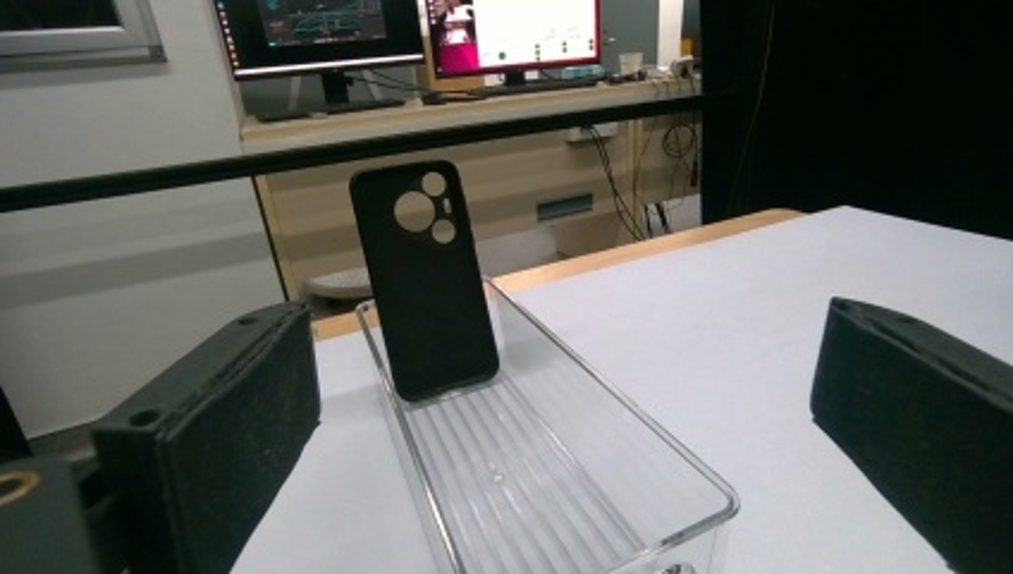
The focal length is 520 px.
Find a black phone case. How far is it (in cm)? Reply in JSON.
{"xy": [409, 206], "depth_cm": 38.0}
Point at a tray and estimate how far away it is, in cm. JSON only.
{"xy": [560, 486], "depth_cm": 28.9}
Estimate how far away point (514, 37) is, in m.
1.79
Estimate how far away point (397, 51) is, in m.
1.72
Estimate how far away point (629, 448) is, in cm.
24.1
